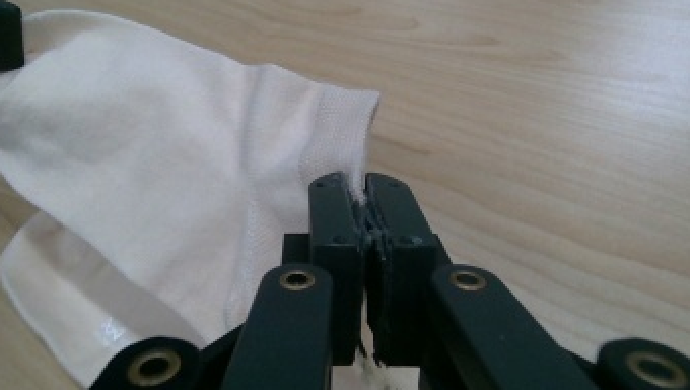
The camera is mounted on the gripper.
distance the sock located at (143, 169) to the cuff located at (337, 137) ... 6.6 centimeters
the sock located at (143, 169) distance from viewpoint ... 13.8 centimeters
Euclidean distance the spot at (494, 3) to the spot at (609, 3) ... 6.6 centimeters
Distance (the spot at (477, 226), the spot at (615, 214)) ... 5.7 centimeters
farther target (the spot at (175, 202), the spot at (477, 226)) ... The spot at (477, 226)
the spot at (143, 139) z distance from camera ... 13.9 centimeters
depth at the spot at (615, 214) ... 19.3 centimeters
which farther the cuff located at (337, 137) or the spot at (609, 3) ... The spot at (609, 3)
